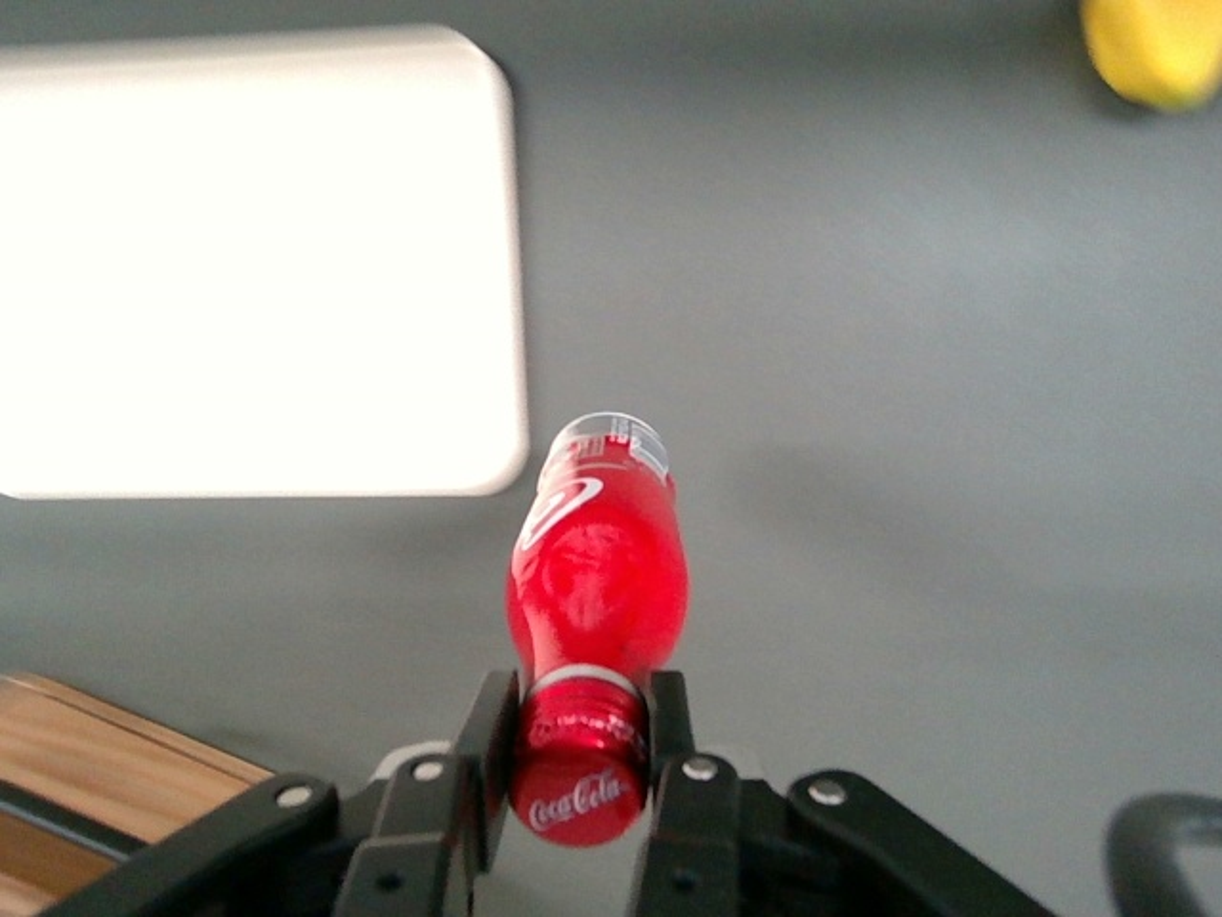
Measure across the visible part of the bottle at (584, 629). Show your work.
Real span ≈ 4.1 cm
Endpoints: (510, 629), (680, 629)
Span in pixels = 680 - 510 = 170 px
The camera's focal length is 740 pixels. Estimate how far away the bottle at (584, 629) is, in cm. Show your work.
Depth = focal length · real span / span in pixels = 740 · 4.1 / 170 = 17.8 cm
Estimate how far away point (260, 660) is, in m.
0.497
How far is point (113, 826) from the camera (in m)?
0.415
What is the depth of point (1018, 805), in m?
0.475
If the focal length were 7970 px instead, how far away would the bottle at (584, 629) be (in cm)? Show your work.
Depth = focal length · real span / span in pixels = 7970 · 4.1 / 170 = 192.2 cm
